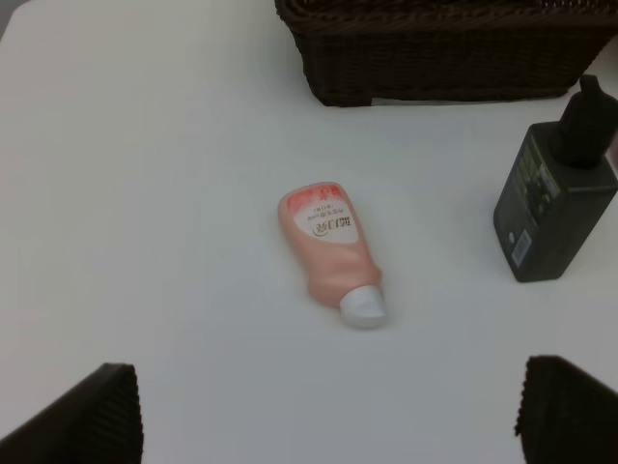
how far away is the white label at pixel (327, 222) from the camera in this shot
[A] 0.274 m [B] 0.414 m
[B] 0.414 m

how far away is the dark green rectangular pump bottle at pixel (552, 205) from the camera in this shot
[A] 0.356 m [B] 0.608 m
[A] 0.356 m

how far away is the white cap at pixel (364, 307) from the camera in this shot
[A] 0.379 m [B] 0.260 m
[A] 0.379 m

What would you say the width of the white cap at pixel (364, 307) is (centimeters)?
2.8 cm

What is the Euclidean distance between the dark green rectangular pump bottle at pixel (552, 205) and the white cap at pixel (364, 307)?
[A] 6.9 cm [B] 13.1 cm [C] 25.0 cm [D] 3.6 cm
[B] 13.1 cm

